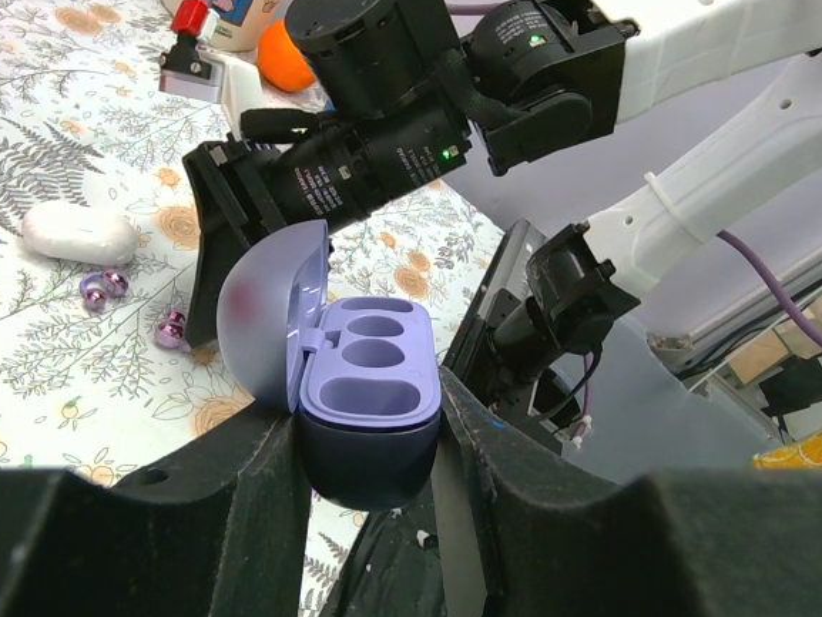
Operator: the white pill-shaped capsule how wide
Tell me briefly.
Robot: Looks like 3.7cm.
Operator: Which has the larger distance to the camera, the lavender charging case or the white pill-shaped capsule? Tell me briefly.
Robot: The white pill-shaped capsule, it's more distant.
